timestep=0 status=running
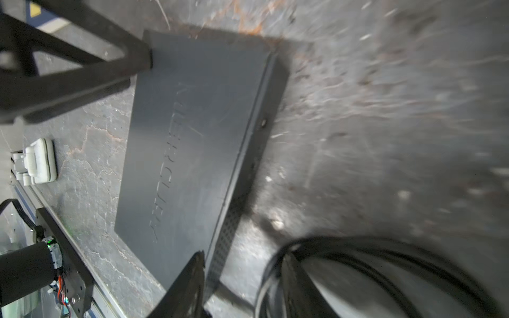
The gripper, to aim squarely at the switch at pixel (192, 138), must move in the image up.
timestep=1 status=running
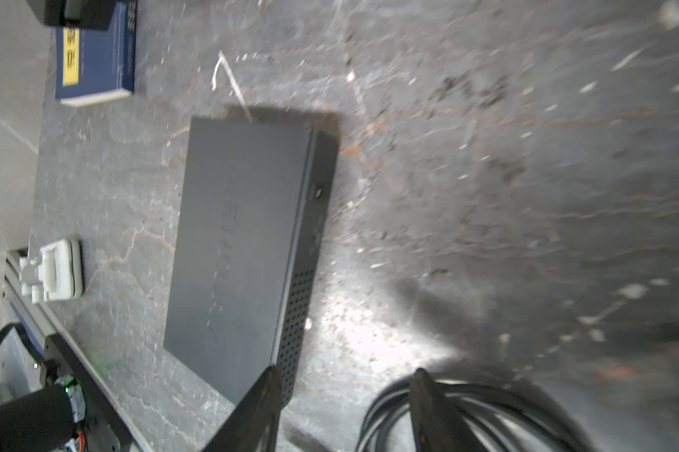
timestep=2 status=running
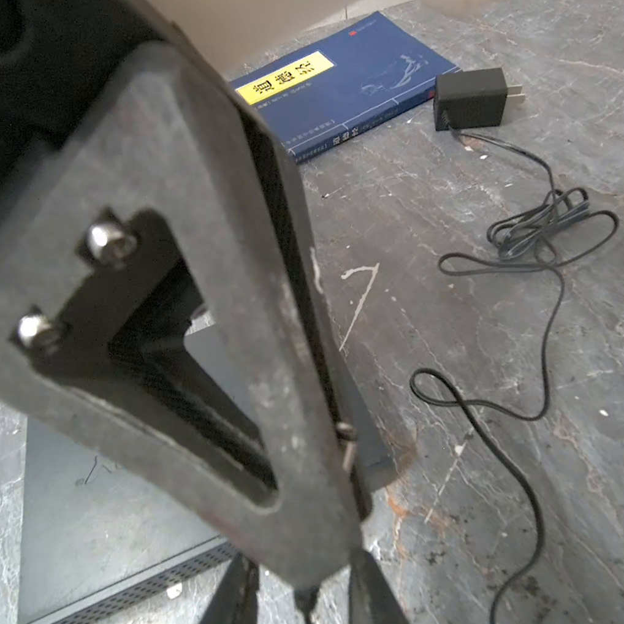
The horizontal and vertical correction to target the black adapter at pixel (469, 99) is 13 cm to the right and 10 cm up.
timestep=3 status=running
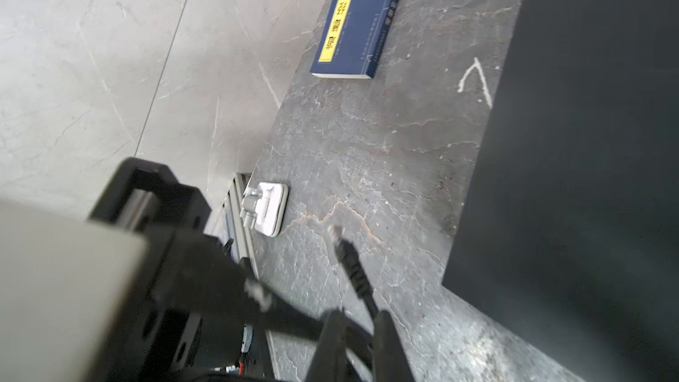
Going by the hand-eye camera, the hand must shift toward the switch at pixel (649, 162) up.
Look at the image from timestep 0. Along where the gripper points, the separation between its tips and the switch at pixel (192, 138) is 4 cm.
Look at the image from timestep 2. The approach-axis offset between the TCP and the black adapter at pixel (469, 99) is 28 cm.
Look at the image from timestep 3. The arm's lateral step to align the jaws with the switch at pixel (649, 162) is 11 cm to the right.
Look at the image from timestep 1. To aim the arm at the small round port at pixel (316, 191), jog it 1 cm to the left and 4 cm up.
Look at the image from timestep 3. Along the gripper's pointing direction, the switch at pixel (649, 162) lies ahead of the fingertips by 3 cm.
